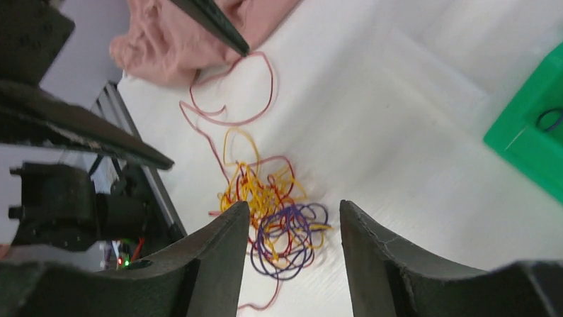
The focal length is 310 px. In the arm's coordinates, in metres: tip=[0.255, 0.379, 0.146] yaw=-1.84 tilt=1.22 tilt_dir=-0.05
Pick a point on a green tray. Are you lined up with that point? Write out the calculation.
Green tray: at (559, 166)
Spot straight below the gripper: (375, 226)
Gap right in the image ~ 0.120 m
Gap up in the image ~ 0.024 m
Image right, in the arm's axes = (cos(yaw), sin(yaw)) = (cos(-1.84), sin(-1.84)) = (-0.266, -0.964)
Image up, in the arm's axes = (-sin(yaw), cos(yaw)) = (0.964, -0.266)
Move = gap right * image right + gap up * image up = 0.120 * (-0.266, -0.964) + 0.024 * (0.964, -0.266) = (-0.009, -0.122) m
Target = tip + move = (0.255, 0.379) + (-0.009, -0.122) = (0.246, 0.257) m
Distance to move = sqrt((-0.009)**2 + (-0.122)**2) = 0.122 m
Lined up (within 0.02 m)? 0.122 >= 0.02, so no
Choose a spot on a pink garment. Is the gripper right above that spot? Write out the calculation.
Pink garment: at (163, 53)
Spot straight below the gripper: (375, 226)
Gap right in the image ~ -0.269 m
Gap up in the image ~ 0.247 m
Image right, in the arm's axes = (cos(yaw), sin(yaw)) = (cos(-1.84), sin(-1.84)) = (-0.266, -0.964)
Image up, in the arm's axes = (-sin(yaw), cos(yaw)) = (0.964, -0.266)
Move = gap right * image right + gap up * image up = -0.269 * (-0.266, -0.964) + 0.247 * (0.964, -0.266) = (0.310, 0.194) m
Target = tip + move = (0.255, 0.379) + (0.310, 0.194) = (0.565, 0.573) m
Distance to move = sqrt(0.310**2 + 0.194**2) = 0.366 m
Lined up (within 0.02 m)? 0.366 >= 0.02, so no
